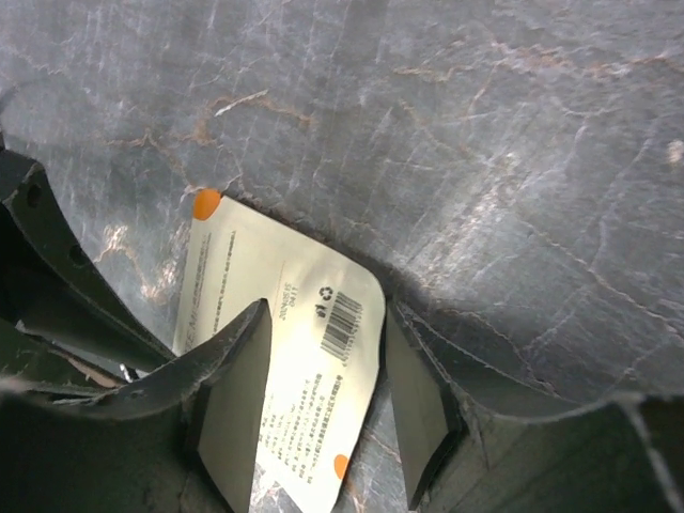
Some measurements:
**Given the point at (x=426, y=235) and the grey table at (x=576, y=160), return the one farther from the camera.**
the point at (x=426, y=235)

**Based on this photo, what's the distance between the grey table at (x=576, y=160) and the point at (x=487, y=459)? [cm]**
approximately 9.4 cm

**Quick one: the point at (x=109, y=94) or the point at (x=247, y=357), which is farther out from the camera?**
the point at (x=109, y=94)

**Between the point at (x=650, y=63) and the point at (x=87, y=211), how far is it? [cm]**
approximately 29.2 cm

